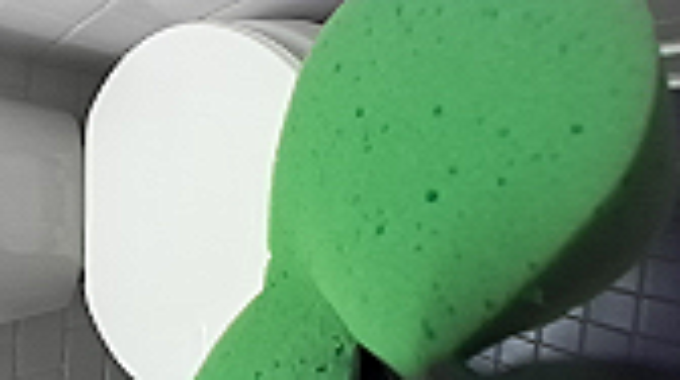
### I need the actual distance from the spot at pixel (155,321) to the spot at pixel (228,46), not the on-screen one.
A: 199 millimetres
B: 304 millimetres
B

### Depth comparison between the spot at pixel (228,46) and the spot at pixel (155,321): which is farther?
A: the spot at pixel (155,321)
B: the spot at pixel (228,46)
A

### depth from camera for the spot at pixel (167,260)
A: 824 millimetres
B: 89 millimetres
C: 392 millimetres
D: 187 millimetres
C

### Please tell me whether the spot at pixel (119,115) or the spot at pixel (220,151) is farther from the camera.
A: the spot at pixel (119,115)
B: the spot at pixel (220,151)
A

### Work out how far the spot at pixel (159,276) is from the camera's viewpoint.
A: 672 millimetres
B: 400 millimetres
B

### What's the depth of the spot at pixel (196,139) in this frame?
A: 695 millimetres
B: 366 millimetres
B

